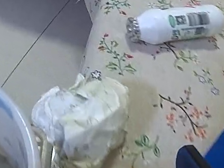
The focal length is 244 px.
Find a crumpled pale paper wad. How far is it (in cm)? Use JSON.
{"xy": [84, 127], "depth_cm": 13.8}
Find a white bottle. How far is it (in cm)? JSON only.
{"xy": [177, 25], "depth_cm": 23.0}
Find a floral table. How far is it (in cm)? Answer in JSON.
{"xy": [169, 78], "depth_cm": 22.5}
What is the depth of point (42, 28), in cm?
68.6
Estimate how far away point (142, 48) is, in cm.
25.0
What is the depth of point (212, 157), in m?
0.17
